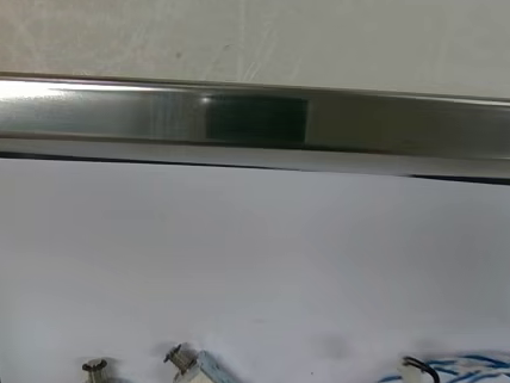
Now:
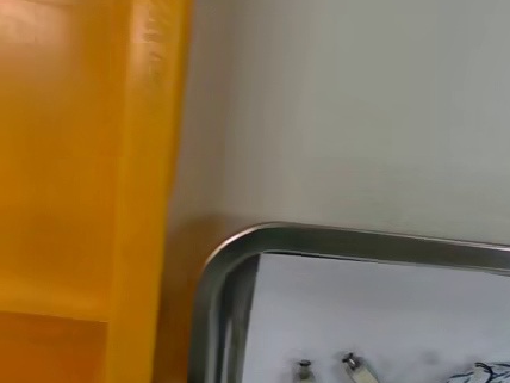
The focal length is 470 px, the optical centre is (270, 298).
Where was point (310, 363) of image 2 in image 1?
[108, 364]
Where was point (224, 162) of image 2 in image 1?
out of view
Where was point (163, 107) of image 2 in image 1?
out of view
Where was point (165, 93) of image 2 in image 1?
out of view
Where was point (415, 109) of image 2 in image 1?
out of view
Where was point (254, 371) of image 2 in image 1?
[20, 381]
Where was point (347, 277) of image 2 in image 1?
[144, 207]
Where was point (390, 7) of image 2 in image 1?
out of view
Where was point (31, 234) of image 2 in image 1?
out of view
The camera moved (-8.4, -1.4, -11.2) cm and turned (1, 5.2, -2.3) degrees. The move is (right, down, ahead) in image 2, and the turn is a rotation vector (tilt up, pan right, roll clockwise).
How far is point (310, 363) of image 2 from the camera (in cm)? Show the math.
Same point in image 1: (108, 364)
Lens distortion: small
With the camera's turn undone = (108, 364) rotated by (-1, -5.2, 2.3) degrees = (55, 367)
Disparity in x = 55 − 310 = -255 px
Pixels from centre = 55 − 270 = -215 px
Depth = (focal length × move right − pixels from centre × move ahead) / disparity = (470 × (-8.4) − (-215) × (-11.2)) / (-255) = (-3948 − 2408) / (-255) = -6356 / (-255) = 24.9 cm
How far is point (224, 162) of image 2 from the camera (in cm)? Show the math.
Same point in image 1: out of view, so can't triangulate
Depth ≈ 21.6 cm
